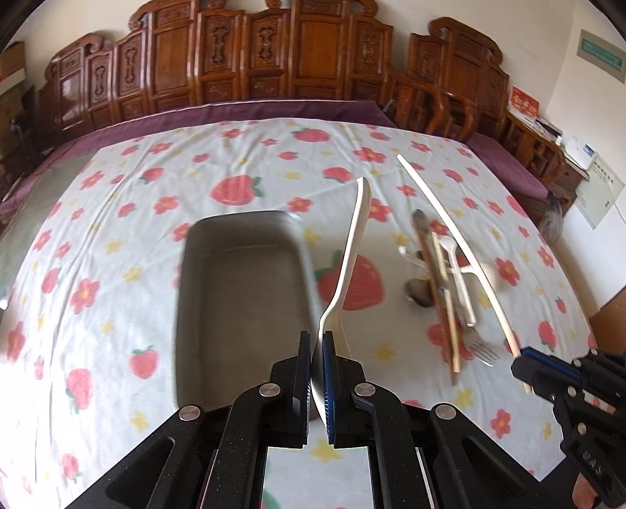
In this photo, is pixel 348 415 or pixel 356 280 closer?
pixel 348 415

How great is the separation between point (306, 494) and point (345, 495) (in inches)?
1.34

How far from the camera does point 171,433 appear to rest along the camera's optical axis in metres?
0.053

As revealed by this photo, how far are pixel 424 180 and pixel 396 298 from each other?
0.294m

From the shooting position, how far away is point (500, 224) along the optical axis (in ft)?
1.332

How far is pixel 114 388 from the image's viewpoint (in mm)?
178

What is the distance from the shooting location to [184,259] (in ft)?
0.749

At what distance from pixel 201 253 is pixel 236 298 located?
66 mm

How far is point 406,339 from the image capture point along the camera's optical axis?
0.248m

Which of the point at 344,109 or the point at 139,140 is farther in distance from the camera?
the point at 344,109

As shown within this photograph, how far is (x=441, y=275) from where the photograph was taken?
0.298 meters

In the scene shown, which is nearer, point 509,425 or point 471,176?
point 509,425

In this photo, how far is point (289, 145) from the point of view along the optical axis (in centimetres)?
49.0

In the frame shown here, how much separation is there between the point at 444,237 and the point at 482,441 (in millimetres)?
338

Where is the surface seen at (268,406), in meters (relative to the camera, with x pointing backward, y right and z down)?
(-0.071, -0.014, 0.048)

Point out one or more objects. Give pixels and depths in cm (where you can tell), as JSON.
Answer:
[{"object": "cream plastic spoon", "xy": [353, 245]}, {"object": "single pale chopstick", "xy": [463, 247]}, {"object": "strawberry-and-flower tablecloth", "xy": [106, 224], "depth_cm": 32.1}, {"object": "grey rectangular tray", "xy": [182, 292], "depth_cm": 20.8}]

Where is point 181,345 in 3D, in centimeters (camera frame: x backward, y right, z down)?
(-18.2, -10.8, 7.3)

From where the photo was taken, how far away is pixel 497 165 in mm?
819
